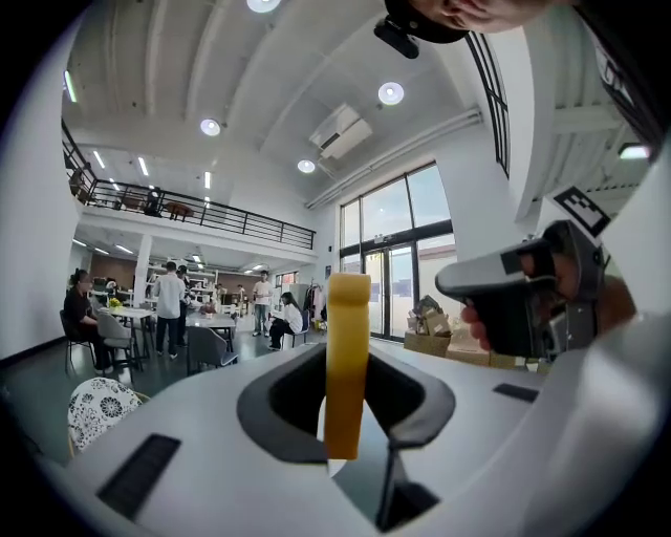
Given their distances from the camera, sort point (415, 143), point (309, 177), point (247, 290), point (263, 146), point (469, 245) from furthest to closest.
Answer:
point (247, 290) → point (309, 177) → point (263, 146) → point (415, 143) → point (469, 245)

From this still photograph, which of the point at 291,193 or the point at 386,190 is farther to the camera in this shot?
the point at 291,193

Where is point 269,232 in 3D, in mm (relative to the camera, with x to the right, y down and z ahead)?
(-2314, -1200, 5071)

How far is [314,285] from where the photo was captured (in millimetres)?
4966

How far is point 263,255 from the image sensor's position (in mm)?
4698

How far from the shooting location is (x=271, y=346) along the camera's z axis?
281.6 centimetres

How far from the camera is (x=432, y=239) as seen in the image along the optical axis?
3.187m

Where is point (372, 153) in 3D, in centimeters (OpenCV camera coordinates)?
(102.6, -338.2, 404.8)

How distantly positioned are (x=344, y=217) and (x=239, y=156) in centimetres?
432.8

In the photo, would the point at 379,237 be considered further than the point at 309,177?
No

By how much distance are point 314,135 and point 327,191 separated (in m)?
1.878

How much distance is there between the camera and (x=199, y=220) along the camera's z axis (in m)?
3.700

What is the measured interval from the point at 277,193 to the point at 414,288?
18.102 ft

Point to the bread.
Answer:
[346, 358]

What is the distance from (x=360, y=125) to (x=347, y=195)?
216.6 cm

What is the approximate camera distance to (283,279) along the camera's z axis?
8047 mm

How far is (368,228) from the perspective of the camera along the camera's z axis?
4.538 m

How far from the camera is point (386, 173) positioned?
3.856m
